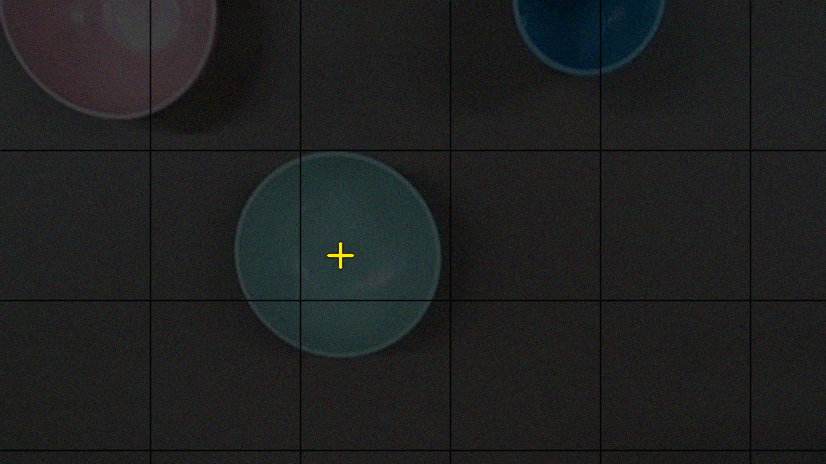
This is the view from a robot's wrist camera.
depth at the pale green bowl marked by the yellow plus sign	0.560 metres
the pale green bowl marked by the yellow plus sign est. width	0.135 metres
